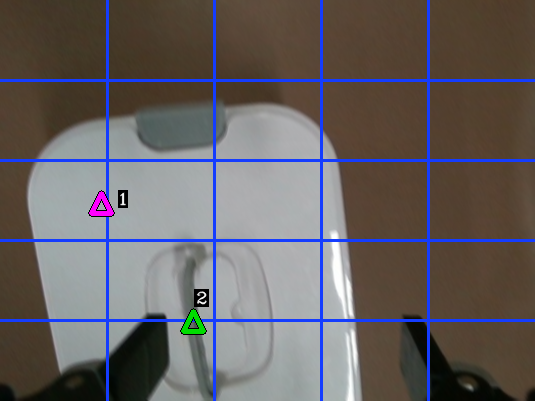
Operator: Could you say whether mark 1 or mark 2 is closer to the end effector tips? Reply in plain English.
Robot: Relative to the fingertips, the closer of mark 1 and mark 2 is mark 2.
